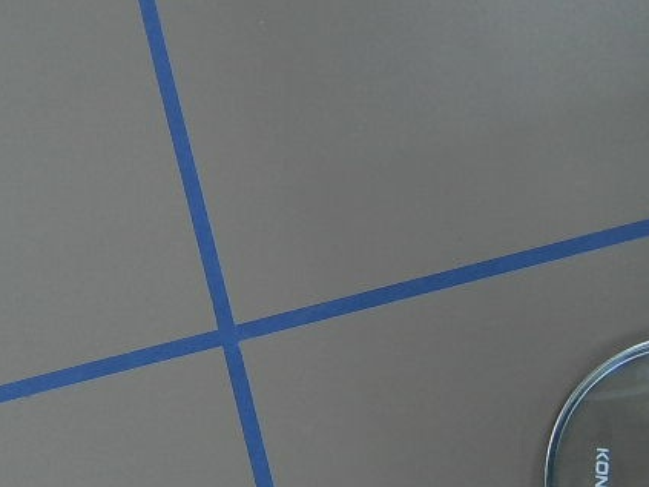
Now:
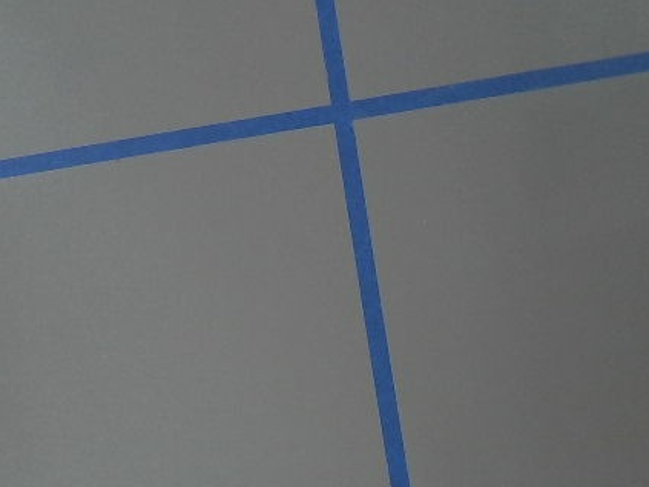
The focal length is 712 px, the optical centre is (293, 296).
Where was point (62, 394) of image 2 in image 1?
out of view
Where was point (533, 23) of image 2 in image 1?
[385, 245]
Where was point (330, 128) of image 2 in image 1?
[219, 350]
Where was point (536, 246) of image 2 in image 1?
[410, 441]
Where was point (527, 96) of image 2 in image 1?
[387, 308]
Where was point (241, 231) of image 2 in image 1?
[145, 450]
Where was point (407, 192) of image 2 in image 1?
[291, 402]
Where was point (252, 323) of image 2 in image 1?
out of view
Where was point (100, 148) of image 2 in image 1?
[11, 385]
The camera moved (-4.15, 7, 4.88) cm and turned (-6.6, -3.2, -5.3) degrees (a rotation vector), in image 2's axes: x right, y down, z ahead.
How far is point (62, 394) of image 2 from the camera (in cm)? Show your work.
Match in image 1: out of view, so can't triangulate
Depth ≈ 39.0 cm
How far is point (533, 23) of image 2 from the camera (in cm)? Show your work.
Match in image 1: (385, 245)
Lens distortion: small
With the camera's turn undone = (385, 245) rotated by (6.6, 3.2, 5.3) degrees = (436, 172)
Disparity in y = 172 - 23 = 149 px
Pixels from centre = 172 - 296 = -124 px
Depth = (focal length * move down - pixels from centre * move ahead) / disparity = (712 * 7 - (-124) * 4.88) / 149 = (4984 - (-605.12)) / 149 = 5589.12 / 149 = 37.5 cm
